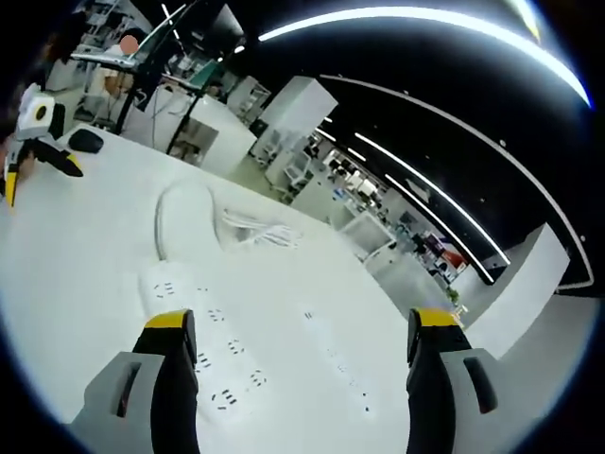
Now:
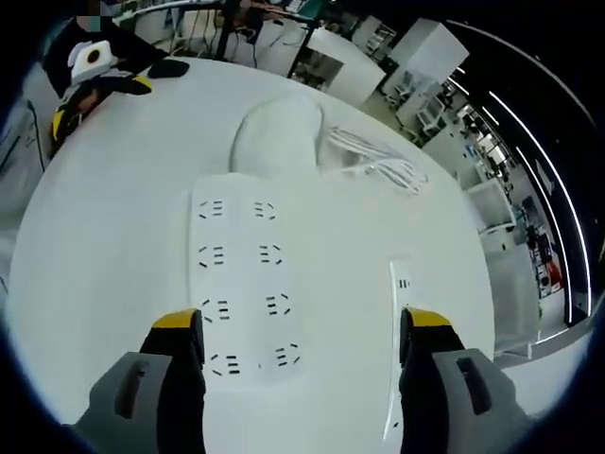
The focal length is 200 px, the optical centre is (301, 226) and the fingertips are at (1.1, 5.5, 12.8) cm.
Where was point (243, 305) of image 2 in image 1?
[214, 352]
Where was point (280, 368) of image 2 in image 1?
[258, 388]
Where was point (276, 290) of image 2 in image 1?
[231, 338]
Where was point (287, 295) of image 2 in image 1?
[238, 339]
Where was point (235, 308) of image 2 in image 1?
[210, 356]
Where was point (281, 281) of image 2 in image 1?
[230, 331]
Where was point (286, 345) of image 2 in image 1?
[254, 372]
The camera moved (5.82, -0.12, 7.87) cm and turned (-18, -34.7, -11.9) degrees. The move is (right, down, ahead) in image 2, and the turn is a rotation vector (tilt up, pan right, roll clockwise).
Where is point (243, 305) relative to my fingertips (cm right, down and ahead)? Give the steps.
Match in image 1: (214, 352)
Lens distortion: too large to triangulate
Depth ~ 14.9 cm
Right of the camera ~ -4.7 cm
Down from the camera ~ 6.4 cm
From the fingertips = (right, down, depth) - fingertips = (-4.7, 6.4, 14.9) - (1.1, 5.5, 12.8) = (-5.8, 0.9, 2.1) cm
If I closed now, would that point be between the fingertips? no
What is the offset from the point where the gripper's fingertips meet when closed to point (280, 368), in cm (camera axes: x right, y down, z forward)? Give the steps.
Match in image 1: (258, 388)
Lens distortion: too large to triangulate
Depth ~ 13.5 cm
Right of the camera ~ -1.7 cm
Down from the camera ~ 11.8 cm
From the fingertips = (right, down, depth) - fingertips = (-1.7, 11.8, 13.5) - (1.1, 5.5, 12.8) = (-2.8, 6.3, 0.7) cm
If I closed now, would that point be between the fingertips? no
